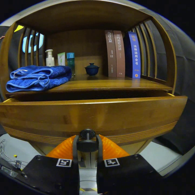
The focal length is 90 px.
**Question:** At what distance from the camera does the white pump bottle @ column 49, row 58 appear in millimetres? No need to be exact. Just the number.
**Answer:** 351

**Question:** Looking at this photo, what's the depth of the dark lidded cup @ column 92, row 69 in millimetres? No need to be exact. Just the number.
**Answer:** 386

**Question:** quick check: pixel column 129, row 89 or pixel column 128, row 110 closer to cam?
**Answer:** pixel column 128, row 110

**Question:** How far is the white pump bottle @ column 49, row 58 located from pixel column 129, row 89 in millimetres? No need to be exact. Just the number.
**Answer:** 397

